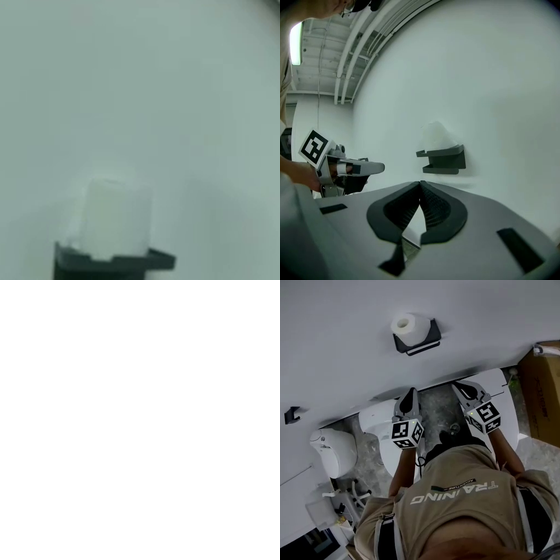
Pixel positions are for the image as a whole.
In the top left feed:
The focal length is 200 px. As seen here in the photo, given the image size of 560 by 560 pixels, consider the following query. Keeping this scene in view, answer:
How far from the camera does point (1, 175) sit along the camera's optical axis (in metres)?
0.263

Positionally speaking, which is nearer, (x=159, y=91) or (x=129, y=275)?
(x=129, y=275)

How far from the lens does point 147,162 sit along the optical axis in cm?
38.5

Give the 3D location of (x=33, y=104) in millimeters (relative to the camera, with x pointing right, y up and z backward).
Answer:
(-165, 65, -319)

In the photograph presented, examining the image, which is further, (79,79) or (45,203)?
(79,79)

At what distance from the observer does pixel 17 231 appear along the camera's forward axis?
24.5 cm

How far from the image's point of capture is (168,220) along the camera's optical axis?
368 mm

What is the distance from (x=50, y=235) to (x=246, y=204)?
1.617ft

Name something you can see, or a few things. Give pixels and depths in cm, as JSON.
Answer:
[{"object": "roll", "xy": [110, 216], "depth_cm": 24.4}]

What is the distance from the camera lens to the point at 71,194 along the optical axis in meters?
0.301

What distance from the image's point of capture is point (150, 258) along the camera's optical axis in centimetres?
23.9

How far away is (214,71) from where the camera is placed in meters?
0.575

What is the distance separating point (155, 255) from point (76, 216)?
14.2 cm

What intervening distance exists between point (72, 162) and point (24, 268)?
17.8cm

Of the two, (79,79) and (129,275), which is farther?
(79,79)

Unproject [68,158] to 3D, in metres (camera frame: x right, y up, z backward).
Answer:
(-0.112, -0.025, -0.318)

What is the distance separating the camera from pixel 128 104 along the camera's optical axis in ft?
1.323

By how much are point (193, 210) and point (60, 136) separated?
296mm
